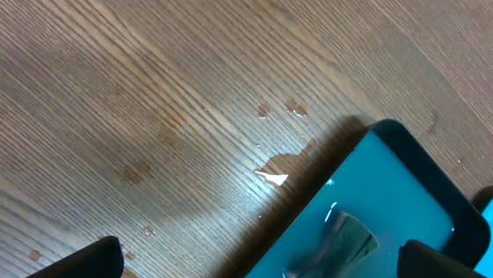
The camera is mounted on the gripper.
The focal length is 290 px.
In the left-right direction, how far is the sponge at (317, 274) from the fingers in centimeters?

Just about 5.3 cm right.

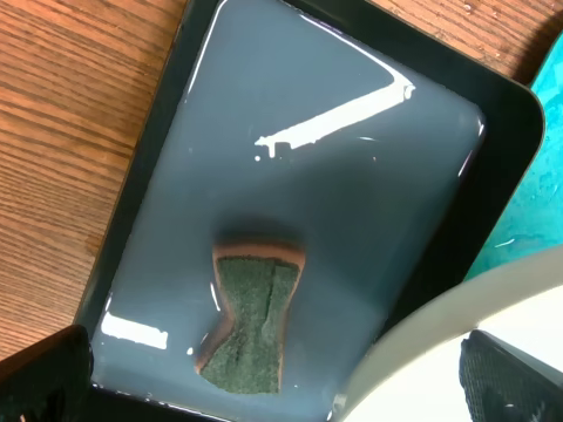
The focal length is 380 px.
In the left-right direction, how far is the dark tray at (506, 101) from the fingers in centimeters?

Just about 12.4 cm right.

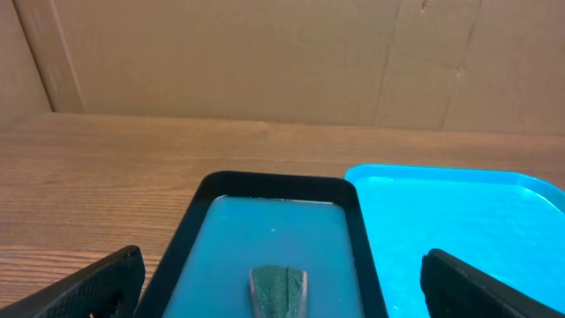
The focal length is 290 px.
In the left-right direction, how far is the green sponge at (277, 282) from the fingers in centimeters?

Just about 0.5 cm left.

